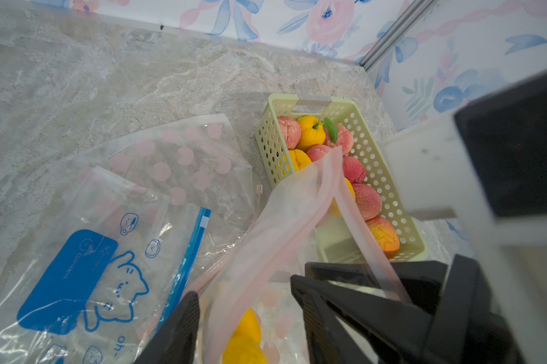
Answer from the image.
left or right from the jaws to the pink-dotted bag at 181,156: left
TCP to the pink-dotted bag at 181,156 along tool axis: 241 millimeters
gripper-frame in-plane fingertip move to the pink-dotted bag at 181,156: left by 109 millimeters, then down by 30 millimeters
